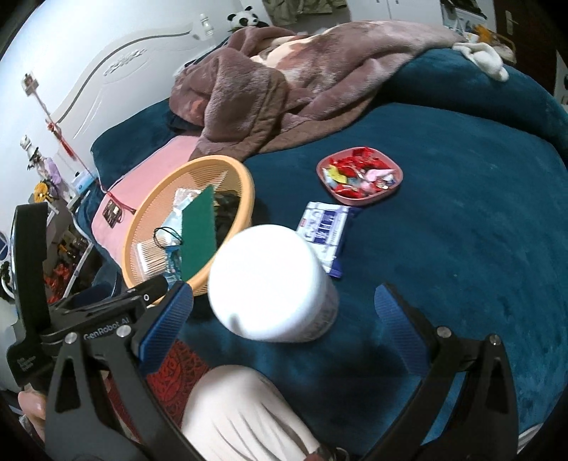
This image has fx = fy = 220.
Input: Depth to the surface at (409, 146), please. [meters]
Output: about 0.40 m
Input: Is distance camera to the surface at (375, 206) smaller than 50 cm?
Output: yes
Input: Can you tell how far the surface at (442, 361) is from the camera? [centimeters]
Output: about 5 cm
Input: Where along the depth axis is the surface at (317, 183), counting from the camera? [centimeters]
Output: about 41 cm
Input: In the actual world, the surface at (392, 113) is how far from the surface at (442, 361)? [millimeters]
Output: about 619 mm
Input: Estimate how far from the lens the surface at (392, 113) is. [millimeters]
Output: about 487 mm
